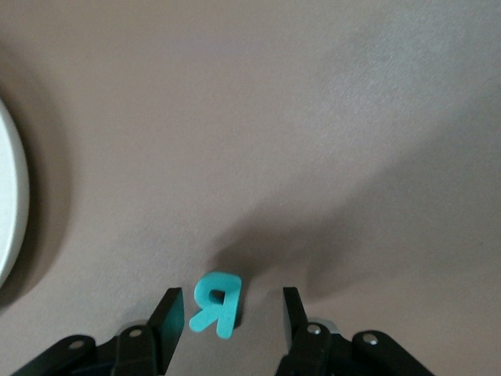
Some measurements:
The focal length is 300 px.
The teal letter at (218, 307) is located 0.5 inches from the end effector's fingertips.
